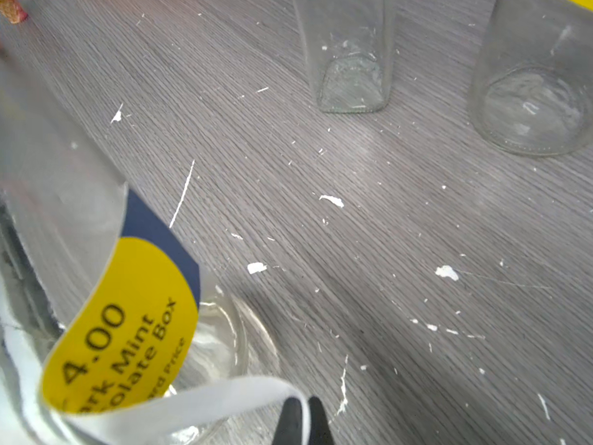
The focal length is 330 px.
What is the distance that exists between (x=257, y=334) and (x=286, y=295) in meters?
0.024

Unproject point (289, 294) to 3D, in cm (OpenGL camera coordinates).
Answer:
(-0.4, -3.7, -17.9)

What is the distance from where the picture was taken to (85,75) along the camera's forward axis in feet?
1.033

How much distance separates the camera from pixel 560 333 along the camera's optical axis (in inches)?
5.63

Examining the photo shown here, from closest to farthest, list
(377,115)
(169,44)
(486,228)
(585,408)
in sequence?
1. (585,408)
2. (486,228)
3. (377,115)
4. (169,44)

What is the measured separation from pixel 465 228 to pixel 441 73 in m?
0.111

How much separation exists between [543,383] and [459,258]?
0.197ft

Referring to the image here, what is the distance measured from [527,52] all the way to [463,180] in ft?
0.212

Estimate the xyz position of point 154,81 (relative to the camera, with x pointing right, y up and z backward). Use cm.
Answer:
(-12.2, 11.3, -28.8)

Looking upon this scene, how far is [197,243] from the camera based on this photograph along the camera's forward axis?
20.6 cm

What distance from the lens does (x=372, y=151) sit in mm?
207

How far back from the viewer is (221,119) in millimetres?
250

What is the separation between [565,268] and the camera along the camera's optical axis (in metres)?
0.154

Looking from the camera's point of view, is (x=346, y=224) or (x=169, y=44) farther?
(x=169, y=44)

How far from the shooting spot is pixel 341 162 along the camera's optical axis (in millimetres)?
209

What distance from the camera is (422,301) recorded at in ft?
0.531

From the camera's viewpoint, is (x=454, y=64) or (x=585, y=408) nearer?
(x=585, y=408)

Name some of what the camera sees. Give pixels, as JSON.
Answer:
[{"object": "yellow label", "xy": [124, 335]}]
